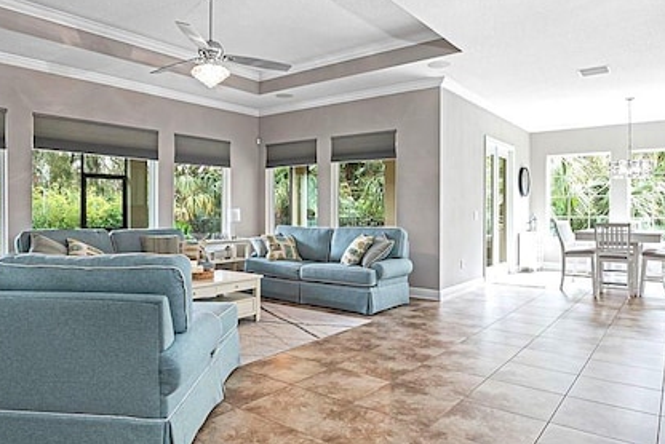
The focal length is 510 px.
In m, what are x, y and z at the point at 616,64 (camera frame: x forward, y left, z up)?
(5.99, -3.13, 1.76)

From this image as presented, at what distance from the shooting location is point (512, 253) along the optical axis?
942cm

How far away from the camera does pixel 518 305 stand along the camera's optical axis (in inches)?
249

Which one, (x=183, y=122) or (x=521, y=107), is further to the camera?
(x=521, y=107)

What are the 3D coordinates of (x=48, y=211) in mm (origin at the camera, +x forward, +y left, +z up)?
(5674, 3284, 121)

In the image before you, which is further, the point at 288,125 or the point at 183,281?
the point at 288,125

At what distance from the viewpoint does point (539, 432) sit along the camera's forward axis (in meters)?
2.83

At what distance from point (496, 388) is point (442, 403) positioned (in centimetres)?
49

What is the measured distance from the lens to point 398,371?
12.4ft

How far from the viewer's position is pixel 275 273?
250 inches

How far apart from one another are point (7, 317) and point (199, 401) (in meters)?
1.02

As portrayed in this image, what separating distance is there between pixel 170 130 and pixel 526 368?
5.27 meters

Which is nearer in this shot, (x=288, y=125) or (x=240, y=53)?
(x=240, y=53)

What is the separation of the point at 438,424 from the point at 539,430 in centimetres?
52

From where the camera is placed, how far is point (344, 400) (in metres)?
3.18

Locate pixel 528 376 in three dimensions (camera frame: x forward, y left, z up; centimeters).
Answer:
(374, -136, -108)

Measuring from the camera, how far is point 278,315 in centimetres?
552

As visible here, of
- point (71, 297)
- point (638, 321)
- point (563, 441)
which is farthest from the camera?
point (638, 321)

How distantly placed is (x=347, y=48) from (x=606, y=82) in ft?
11.0

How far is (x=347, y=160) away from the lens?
741cm

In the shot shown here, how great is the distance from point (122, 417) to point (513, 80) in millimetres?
6093

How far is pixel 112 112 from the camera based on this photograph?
244 inches

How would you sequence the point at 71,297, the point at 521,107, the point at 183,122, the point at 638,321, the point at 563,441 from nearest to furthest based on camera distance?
the point at 71,297 < the point at 563,441 < the point at 638,321 < the point at 183,122 < the point at 521,107
